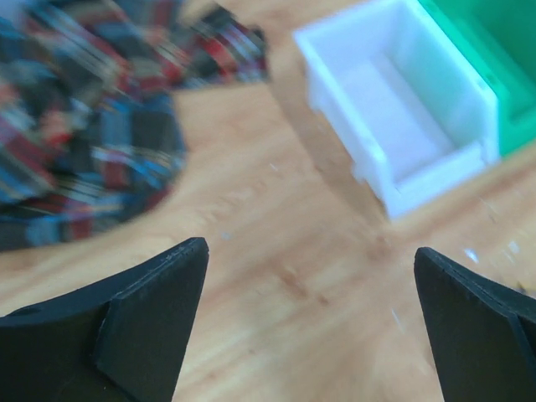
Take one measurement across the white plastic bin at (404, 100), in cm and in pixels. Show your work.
Physical size ≈ 13.1 cm
Edge pixels: (336, 133), (461, 55)
Size in pixels = sqrt((461 - 336)^2 + (133 - 55)^2) = 147 px
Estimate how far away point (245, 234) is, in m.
0.34
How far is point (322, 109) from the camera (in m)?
0.38
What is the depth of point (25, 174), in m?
0.31
